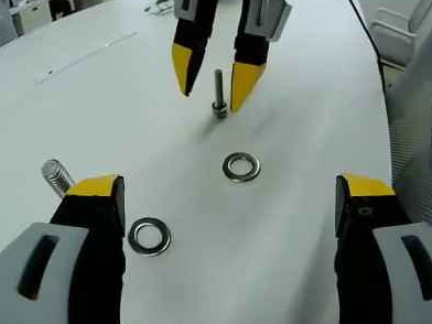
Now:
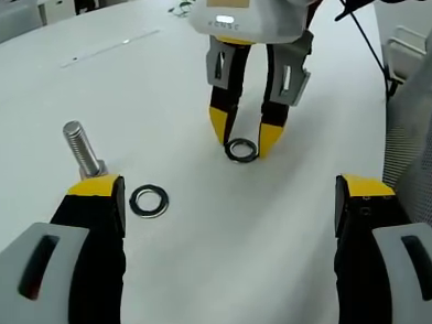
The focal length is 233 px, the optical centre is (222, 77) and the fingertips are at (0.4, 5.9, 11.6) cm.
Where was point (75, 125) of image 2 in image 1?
[54, 165]
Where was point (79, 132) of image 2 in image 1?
[60, 172]
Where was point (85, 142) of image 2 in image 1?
[66, 178]
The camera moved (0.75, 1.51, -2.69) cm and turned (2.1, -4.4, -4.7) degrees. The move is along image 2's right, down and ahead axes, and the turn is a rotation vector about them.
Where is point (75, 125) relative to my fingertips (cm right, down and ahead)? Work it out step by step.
In image 1: (54, 165)
Lens distortion: too large to triangulate
Depth ≈ 16.6 cm
Right of the camera ≈ -12.5 cm
Down from the camera ≈ 4.0 cm
From the fingertips = (right, down, depth) - fingertips = (-12.5, 4.0, 16.6) - (0.4, 5.9, 11.6) = (-12.9, -1.9, 5.0) cm
Between the fingers? no
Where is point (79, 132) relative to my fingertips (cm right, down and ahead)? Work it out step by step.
In image 1: (60, 172)
Lens distortion: too large to triangulate
Depth ≈ 16.4 cm
Right of the camera ≈ -11.9 cm
Down from the camera ≈ 4.6 cm
From the fingertips = (right, down, depth) - fingertips = (-11.9, 4.6, 16.4) - (0.4, 5.9, 11.6) = (-12.3, -1.3, 4.8) cm
Between the fingers? no
